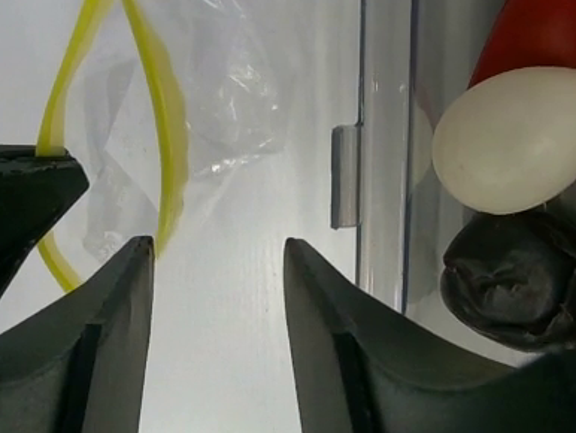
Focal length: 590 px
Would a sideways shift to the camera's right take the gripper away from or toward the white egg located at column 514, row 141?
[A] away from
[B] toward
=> B
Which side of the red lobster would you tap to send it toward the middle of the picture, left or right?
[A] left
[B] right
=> B
